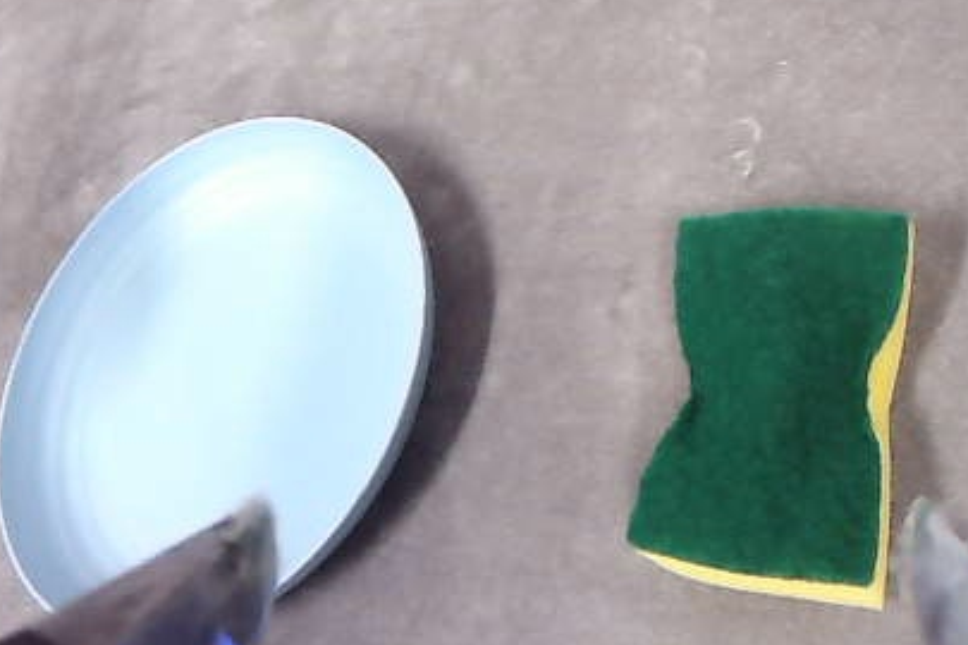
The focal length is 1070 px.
1. L/R offset to the plate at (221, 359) from the tips (centimeters)?
left: 14.4
2. what's the forward distance to the plate from the fingertips along the tool axis
Report lengths in centimeters. Number only.
26.9
3. Find: distance between gripper tips and the sponge. Report lengths in centimeters. Number only.
15.4
